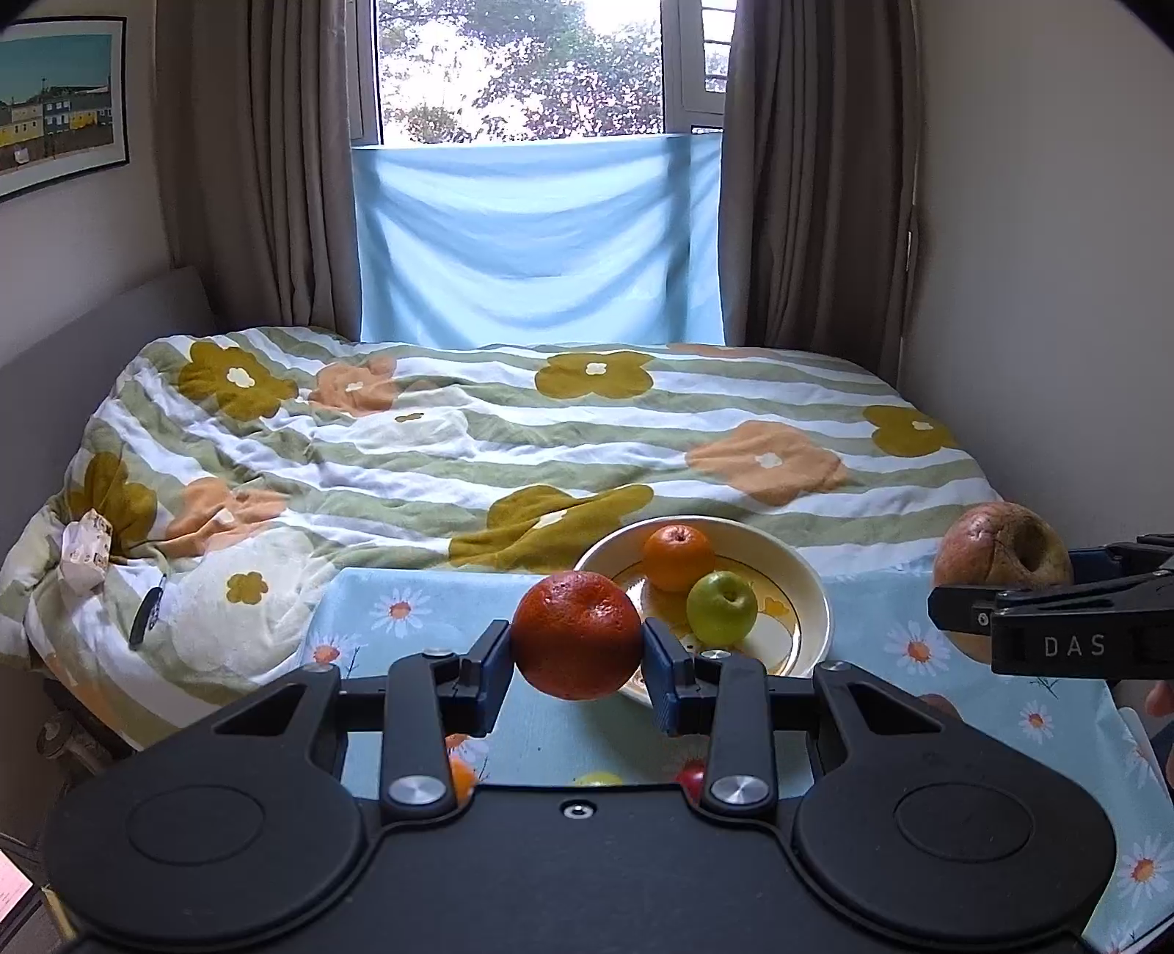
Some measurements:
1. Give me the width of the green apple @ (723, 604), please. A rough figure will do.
50 mm
